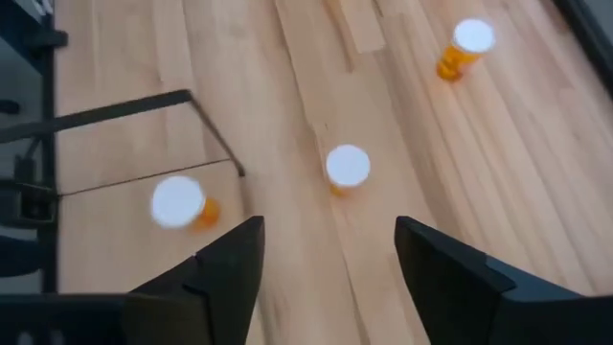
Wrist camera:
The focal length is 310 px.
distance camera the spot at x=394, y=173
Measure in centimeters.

38.4 cm

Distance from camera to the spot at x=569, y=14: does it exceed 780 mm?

nope

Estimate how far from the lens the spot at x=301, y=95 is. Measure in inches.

16.5 in

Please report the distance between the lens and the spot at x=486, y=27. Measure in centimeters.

36.2 cm

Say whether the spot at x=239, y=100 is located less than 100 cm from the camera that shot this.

yep

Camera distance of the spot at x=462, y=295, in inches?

2.7 in

